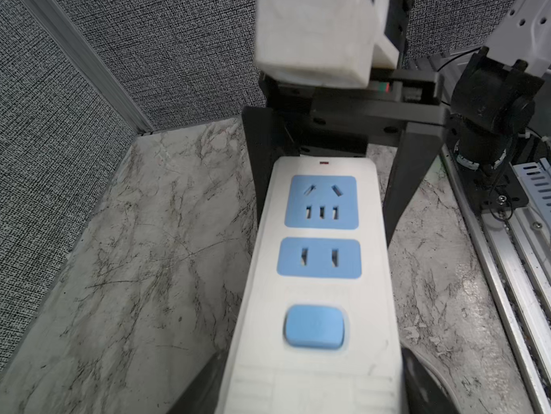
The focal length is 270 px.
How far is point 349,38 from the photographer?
2.83 inches

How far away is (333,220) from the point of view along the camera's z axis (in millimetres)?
121

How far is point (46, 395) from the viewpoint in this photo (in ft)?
1.323

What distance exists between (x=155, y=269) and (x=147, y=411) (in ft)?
0.621

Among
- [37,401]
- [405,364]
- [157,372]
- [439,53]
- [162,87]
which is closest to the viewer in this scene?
[405,364]

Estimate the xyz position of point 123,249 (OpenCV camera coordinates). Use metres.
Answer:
(-0.271, 0.073, 0.518)

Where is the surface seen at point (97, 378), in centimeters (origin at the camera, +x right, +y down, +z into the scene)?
(-24.1, 22.0, 39.3)

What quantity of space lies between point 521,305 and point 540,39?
271mm

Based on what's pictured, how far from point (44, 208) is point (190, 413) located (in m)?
0.637

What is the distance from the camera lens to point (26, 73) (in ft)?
1.848

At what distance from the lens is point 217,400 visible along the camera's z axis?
85 mm

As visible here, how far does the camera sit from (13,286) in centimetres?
50.0

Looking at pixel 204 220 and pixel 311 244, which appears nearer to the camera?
pixel 311 244

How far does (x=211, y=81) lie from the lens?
67.7 cm

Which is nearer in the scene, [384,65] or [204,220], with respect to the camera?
[384,65]

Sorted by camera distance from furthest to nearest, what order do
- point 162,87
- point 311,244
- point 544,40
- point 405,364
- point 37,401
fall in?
point 162,87 > point 37,401 > point 544,40 > point 311,244 > point 405,364

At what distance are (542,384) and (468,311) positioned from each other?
0.086 metres

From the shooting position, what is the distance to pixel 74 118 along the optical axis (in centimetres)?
63.1

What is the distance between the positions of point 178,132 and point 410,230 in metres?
0.572

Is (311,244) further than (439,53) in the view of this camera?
No

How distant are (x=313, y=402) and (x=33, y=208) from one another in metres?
0.648

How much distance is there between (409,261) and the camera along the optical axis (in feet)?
1.123

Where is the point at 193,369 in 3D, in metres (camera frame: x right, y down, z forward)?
(-0.103, 0.197, 0.356)
